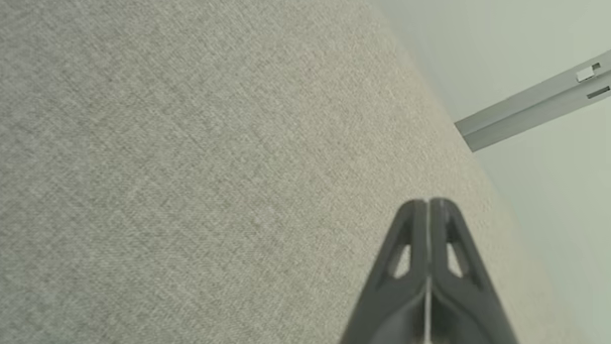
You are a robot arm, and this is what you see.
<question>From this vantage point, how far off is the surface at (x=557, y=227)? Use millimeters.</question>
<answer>800 millimeters</answer>
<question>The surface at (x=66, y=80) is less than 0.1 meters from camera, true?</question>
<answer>no</answer>
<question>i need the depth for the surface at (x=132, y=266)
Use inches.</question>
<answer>6.6 inches</answer>
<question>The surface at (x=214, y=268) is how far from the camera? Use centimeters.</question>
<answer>18.9 centimeters</answer>
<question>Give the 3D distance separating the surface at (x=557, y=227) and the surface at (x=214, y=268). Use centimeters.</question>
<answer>77.6 centimeters</answer>
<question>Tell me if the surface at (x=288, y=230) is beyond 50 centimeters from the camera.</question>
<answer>no</answer>
